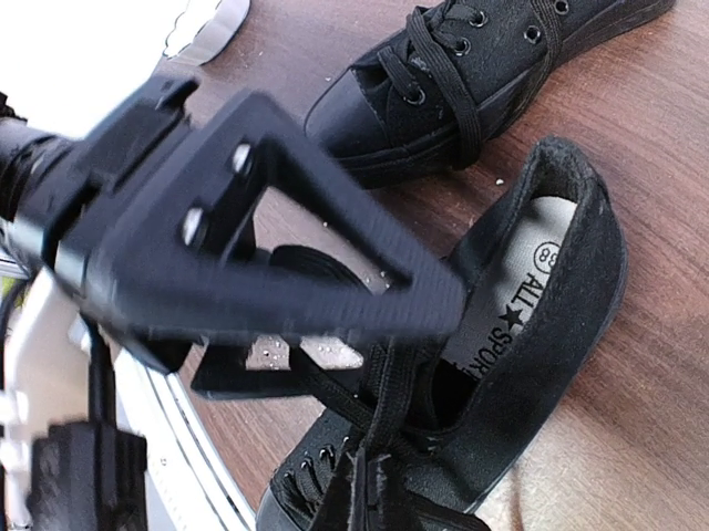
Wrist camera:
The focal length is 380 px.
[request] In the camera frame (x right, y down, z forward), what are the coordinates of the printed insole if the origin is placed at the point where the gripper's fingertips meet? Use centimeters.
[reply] (4.7, -4.7, 2.6)
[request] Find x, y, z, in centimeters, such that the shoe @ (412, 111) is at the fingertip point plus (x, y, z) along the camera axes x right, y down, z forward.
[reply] (2.2, -12.3, 6.7)
